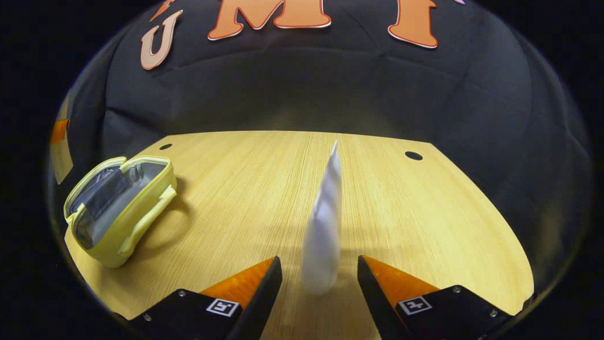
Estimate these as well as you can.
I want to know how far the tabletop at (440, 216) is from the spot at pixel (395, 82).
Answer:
The distance is about 0.43 m.
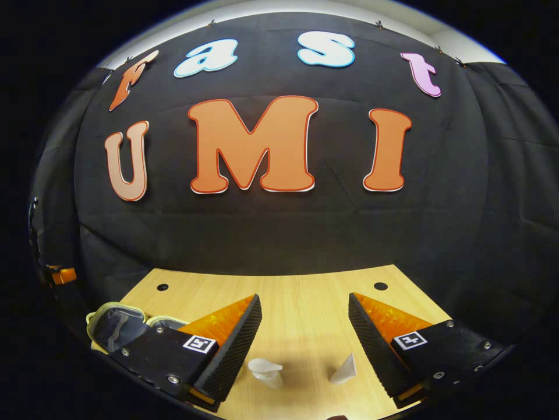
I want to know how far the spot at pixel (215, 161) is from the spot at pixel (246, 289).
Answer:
The distance is about 0.48 m.
